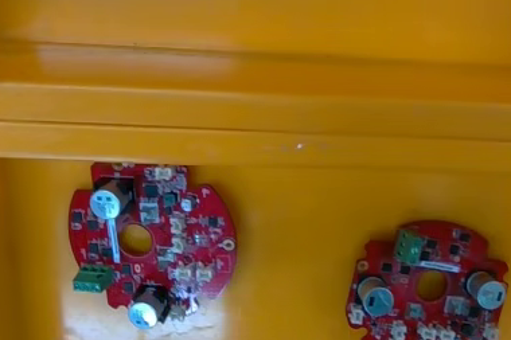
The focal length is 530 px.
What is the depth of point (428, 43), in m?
0.262
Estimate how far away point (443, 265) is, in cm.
29.3
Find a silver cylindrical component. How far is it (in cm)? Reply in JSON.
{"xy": [490, 294], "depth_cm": 28.2}
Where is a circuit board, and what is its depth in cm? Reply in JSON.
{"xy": [425, 292], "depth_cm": 29.9}
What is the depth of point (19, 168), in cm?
27.2
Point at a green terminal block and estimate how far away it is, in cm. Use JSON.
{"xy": [86, 280], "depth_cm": 27.3}
